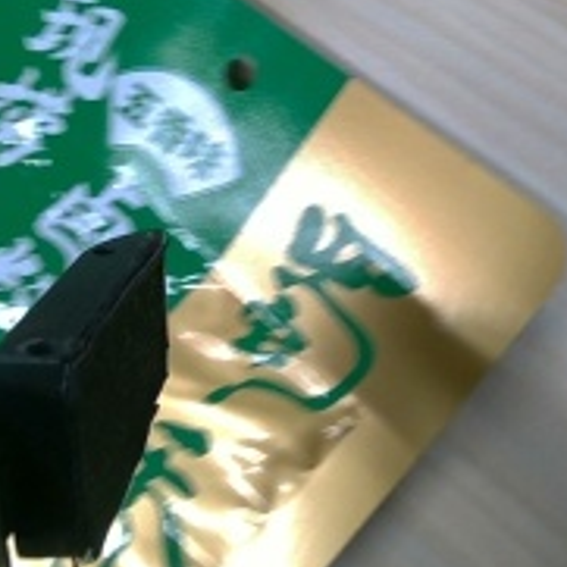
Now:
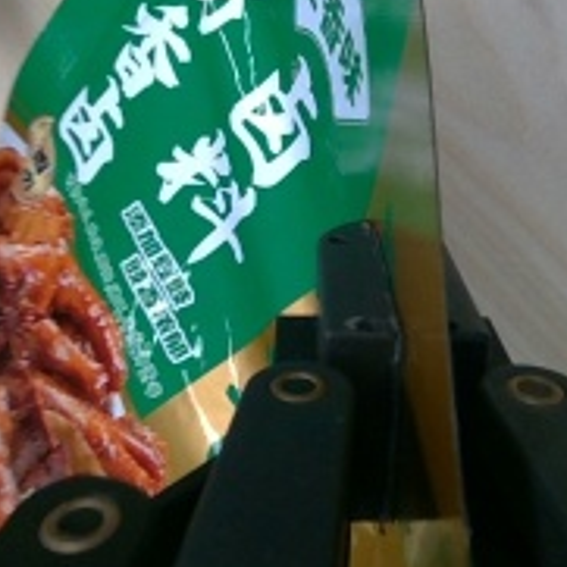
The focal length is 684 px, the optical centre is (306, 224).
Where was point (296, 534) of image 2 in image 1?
on the gripper
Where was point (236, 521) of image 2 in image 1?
on the gripper
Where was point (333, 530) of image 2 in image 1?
on the gripper
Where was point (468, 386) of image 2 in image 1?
on the gripper
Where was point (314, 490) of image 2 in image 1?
on the gripper
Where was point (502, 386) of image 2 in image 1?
on the gripper
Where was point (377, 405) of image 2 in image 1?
on the gripper
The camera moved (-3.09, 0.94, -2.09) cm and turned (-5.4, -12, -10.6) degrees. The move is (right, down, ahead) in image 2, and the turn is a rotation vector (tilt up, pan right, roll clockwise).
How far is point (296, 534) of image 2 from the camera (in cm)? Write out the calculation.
In image 1: it moves with the camera, so can't triangulate
Depth ≈ 5.1 cm
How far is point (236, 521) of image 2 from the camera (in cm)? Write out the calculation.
In image 1: it moves with the camera, so can't triangulate
Depth ≈ 5.2 cm
